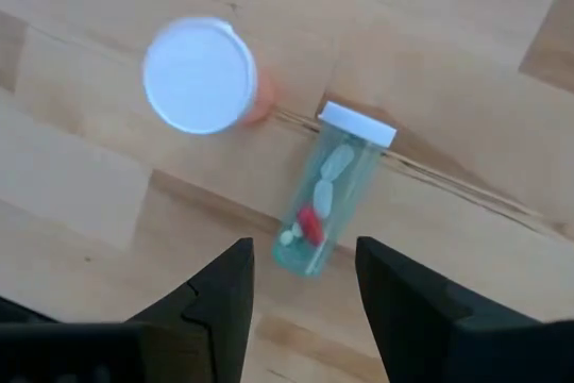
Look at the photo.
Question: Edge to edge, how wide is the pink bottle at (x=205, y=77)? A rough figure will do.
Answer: 1 inch

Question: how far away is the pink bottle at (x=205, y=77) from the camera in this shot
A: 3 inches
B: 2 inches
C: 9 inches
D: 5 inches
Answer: A

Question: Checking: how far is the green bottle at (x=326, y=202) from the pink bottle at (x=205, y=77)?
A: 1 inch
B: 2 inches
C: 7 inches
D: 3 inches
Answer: D

